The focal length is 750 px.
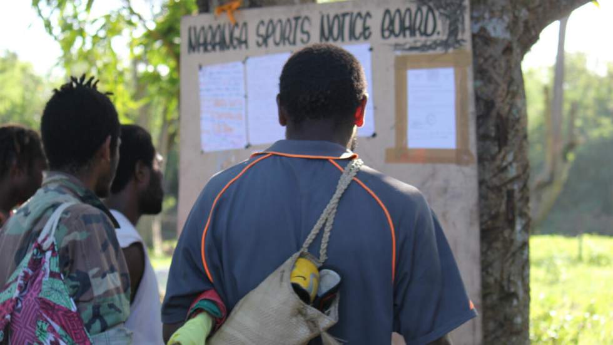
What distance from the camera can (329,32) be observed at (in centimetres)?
358

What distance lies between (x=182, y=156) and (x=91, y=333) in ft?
5.75

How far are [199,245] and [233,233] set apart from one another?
11 cm

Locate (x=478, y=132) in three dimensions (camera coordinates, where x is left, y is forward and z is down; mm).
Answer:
(-807, 3500, -187)

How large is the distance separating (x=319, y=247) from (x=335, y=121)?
1.22ft

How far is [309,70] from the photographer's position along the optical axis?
202 centimetres

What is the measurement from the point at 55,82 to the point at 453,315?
43.2m

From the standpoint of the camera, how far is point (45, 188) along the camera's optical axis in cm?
251

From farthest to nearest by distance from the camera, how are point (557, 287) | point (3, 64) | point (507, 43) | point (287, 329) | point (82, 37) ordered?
1. point (3, 64)
2. point (557, 287)
3. point (82, 37)
4. point (507, 43)
5. point (287, 329)

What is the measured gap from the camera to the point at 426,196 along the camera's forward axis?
3.38 metres

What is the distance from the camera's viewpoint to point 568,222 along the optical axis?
46625mm

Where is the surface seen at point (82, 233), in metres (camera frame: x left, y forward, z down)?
(0.69, 2.32, 0.19)

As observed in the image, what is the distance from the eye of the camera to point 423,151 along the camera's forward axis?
3408 millimetres

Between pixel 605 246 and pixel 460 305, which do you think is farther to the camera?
pixel 605 246

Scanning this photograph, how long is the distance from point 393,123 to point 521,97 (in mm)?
654

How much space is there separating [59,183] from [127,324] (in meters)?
0.63

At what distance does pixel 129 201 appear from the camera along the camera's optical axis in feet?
11.0

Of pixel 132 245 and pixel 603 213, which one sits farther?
pixel 603 213

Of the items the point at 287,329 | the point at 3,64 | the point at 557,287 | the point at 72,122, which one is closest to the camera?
the point at 287,329

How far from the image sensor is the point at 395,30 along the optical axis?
346cm

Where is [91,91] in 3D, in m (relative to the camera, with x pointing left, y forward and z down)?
(0.77, 2.66, -0.29)

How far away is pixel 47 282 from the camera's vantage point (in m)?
2.23
